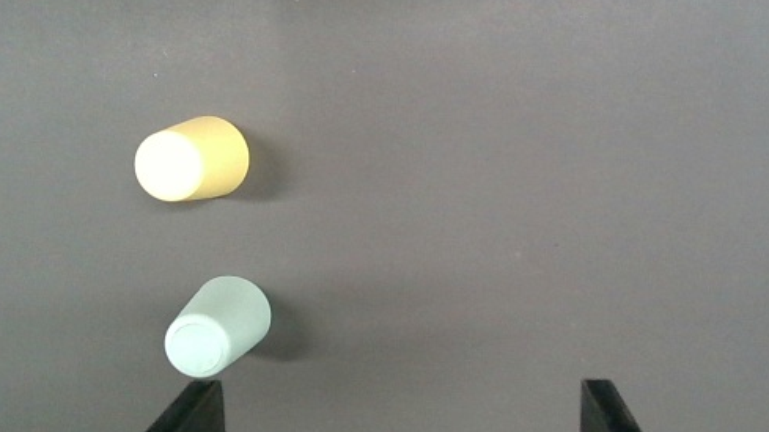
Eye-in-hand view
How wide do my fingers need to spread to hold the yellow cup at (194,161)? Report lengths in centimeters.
7 cm.

